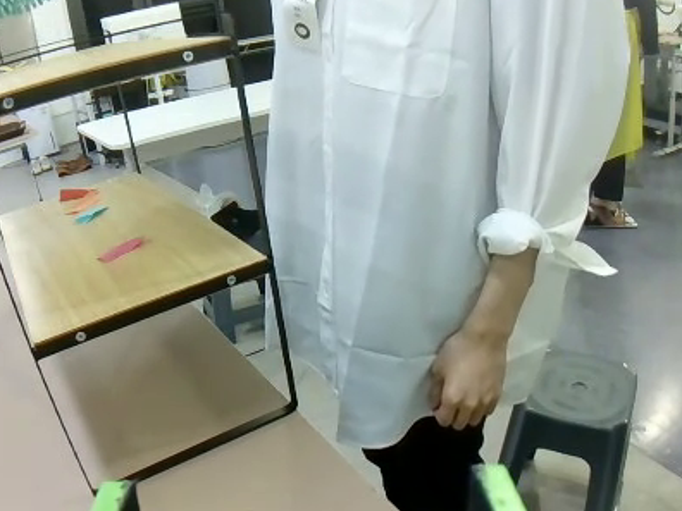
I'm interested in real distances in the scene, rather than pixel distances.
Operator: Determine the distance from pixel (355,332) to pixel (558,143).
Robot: Best guess: 32.4 centimetres.
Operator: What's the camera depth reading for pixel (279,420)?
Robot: 56.7 centimetres or so.
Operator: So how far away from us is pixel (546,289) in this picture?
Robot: Approximately 66.8 centimetres.
